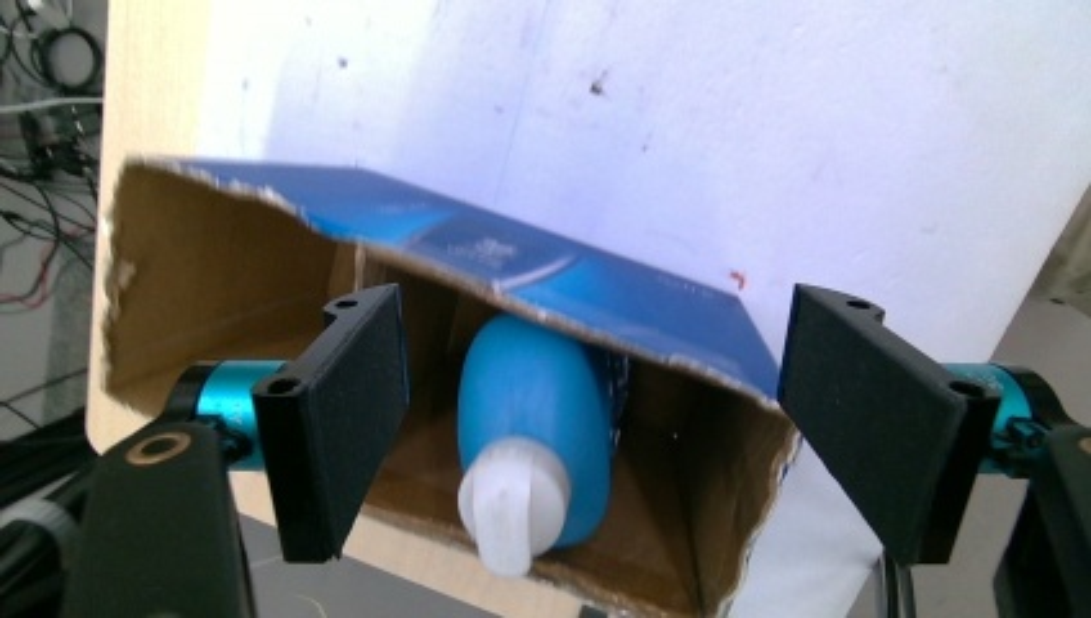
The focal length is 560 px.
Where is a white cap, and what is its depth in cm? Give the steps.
Location: (508, 508)
Edge pixels: (477, 541), (552, 457)
Apparent size = √((552 − 477)² + (541 − 457)²) = 113 px
Real size ≈ 3.3 cm
Depth = focal length × real size / apparent size = 560 × 3.3 / 113 = 16.4 cm
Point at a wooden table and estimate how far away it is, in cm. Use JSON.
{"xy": [135, 91], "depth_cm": 37.9}
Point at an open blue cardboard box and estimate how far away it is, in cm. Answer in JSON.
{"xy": [425, 245], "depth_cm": 20.1}
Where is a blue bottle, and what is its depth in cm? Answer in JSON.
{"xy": [541, 413], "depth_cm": 18.4}
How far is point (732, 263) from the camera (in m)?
0.325
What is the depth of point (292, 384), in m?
0.073
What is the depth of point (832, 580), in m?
0.361
